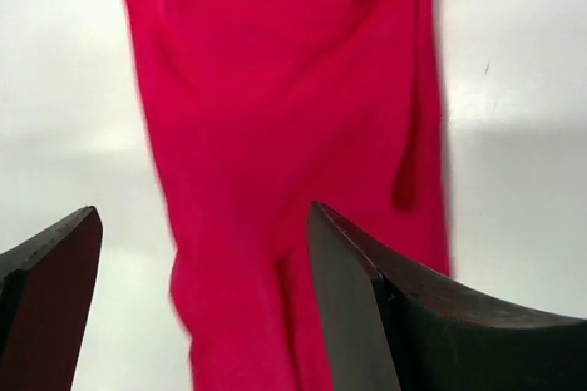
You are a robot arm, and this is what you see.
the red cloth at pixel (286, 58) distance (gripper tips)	204 millimeters.
